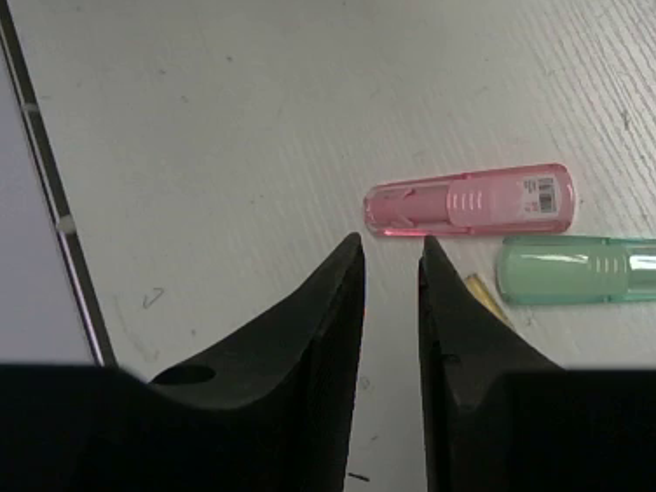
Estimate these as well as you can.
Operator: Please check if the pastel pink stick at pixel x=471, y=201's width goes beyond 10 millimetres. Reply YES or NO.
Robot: YES
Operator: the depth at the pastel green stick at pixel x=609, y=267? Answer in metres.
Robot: 0.25 metres
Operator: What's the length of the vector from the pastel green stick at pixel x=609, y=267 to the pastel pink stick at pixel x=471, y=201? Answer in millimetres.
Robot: 58 millimetres
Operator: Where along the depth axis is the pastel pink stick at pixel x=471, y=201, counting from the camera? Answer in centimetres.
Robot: 27 centimetres
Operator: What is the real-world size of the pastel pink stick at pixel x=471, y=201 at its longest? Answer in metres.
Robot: 0.09 metres
